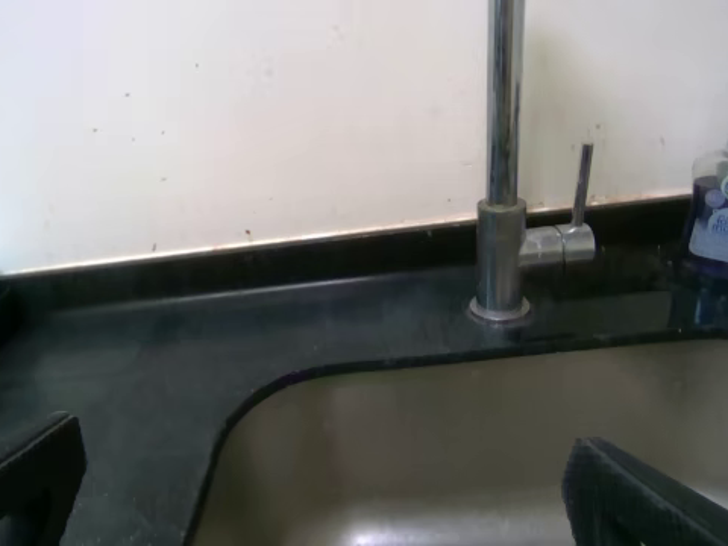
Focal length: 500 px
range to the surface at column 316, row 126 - 46 centimeters
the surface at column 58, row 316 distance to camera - 51 centimeters
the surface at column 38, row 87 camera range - 43 centimeters
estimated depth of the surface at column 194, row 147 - 46 centimeters
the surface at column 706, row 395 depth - 41 centimeters
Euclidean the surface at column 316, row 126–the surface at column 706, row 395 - 40 centimeters
